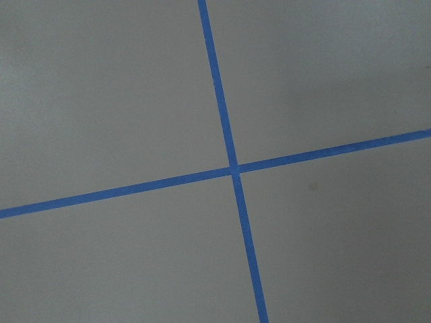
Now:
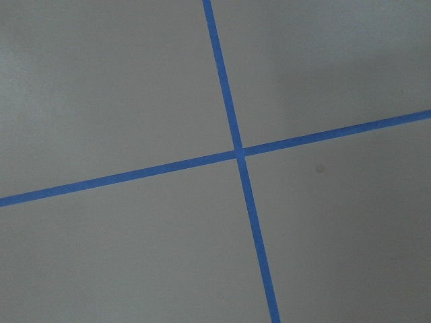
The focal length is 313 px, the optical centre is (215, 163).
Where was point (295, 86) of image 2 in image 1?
[291, 104]
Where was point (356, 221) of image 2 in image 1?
[349, 239]
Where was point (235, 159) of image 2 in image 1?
[230, 176]
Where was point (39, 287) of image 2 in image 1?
[34, 299]
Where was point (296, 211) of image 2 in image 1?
[289, 229]
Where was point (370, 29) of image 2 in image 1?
[366, 48]
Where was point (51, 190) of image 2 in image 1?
[48, 203]
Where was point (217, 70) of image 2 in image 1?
[213, 86]
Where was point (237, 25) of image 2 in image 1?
[234, 42]
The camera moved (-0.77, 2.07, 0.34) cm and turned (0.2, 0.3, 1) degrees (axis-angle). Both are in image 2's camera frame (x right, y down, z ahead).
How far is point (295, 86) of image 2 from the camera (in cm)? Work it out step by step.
Match in image 1: (291, 104)
Lens distortion: small
Without the rotation = (291, 104) rotated by (-0.2, -0.3, -1) degrees = (288, 104)
Disparity in y = 104 - 86 = 18 px
Pixels from centre = 104 - 163 = -59 px
Depth = (focal length · move down - pixels from centre · move ahead) / disparity = (313 · 2.07 - (-59) · 0.34) / 18 = (647.91 - (-20.06)) / 18 = 667.97 / 18 = 37.1 cm
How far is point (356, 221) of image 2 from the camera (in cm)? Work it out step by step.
Match in image 1: (349, 239)
Lens distortion: small
Without the rotation = (349, 239) rotated by (-0.2, -0.3, -1) degrees = (348, 238)
Disparity in y = 238 - 221 = 17 px
Pixels from centre = 238 - 163 = 75 px
Depth = (focal length · move down - pixels from centre · move ahead) / disparity = (313 · 2.07 - 75 · 0.34) / 17 = (647.91 - 25.5) / 17 = 622.41 / 17 = 36.6 cm
